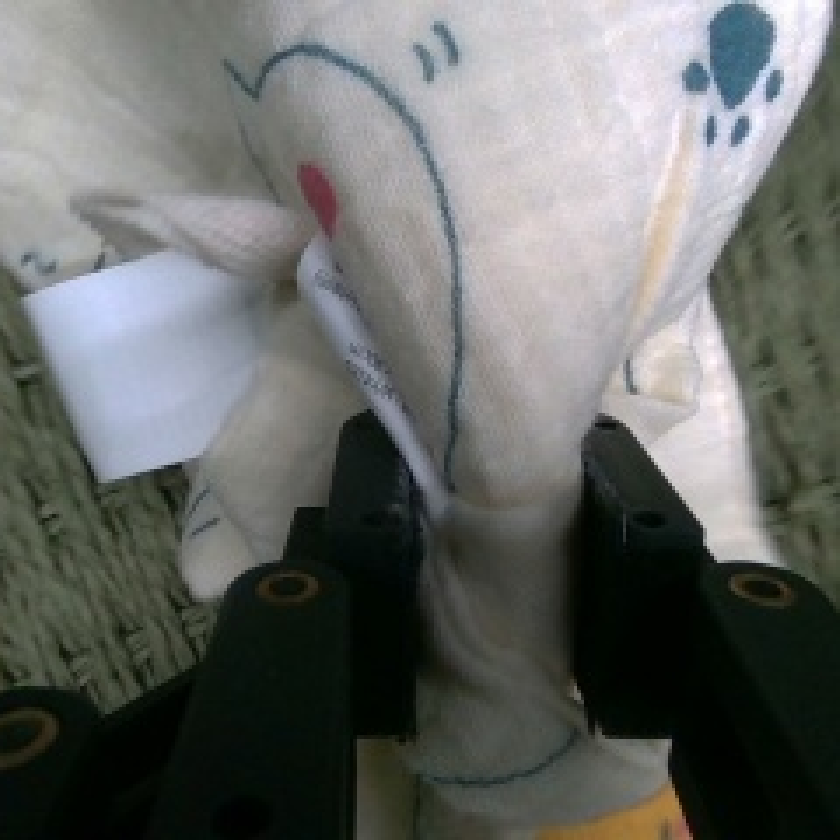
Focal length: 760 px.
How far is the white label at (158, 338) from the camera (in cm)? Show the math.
Actual size ≈ 2.5 cm
Opposite edges: (133, 263), (197, 456)
Size in pixels = √((197 - 133)² + (456 - 263)²) = 203 px
Distance from the camera = focal length · actual size / size in pixels = 760 · 2.5 / 203 = 9.4 cm
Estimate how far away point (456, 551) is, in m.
0.09
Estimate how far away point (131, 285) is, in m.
0.09
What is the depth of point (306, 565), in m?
0.07
